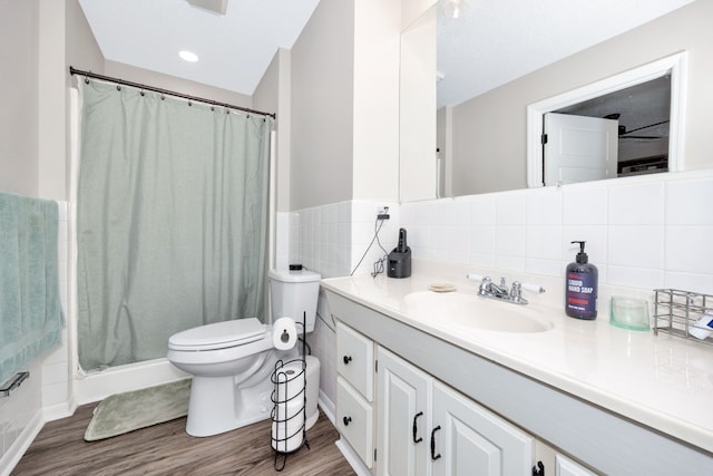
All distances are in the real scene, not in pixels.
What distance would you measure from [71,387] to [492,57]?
2.74 metres

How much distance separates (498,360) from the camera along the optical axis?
53cm

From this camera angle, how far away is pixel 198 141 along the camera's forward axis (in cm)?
190

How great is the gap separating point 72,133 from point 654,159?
256cm

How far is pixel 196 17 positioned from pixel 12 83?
1.04 meters

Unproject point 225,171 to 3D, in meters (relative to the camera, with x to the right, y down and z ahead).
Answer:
(-0.94, -0.48, 1.97)

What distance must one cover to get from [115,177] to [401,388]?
2.00 meters

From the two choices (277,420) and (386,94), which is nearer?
(277,420)

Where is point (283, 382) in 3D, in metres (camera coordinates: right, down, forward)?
(-0.32, 0.64, 1.22)

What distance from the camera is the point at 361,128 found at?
4.54ft

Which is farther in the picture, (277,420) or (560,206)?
(277,420)

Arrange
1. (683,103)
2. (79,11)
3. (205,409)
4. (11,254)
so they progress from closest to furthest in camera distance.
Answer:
1. (683,103)
2. (11,254)
3. (205,409)
4. (79,11)

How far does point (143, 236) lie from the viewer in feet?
5.70

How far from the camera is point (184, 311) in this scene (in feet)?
6.08

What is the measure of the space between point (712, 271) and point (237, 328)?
173 centimetres

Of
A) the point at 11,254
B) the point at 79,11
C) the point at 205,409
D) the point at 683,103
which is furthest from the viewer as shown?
the point at 79,11

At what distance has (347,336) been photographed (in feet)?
3.63

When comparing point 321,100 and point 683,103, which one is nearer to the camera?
point 683,103

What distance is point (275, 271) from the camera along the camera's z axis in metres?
1.66

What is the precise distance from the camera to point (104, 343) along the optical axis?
166cm

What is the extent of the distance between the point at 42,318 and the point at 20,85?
107cm

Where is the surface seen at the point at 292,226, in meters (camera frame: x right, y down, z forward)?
(-0.49, -0.09, 2.11)

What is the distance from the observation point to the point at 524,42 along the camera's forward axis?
106 centimetres
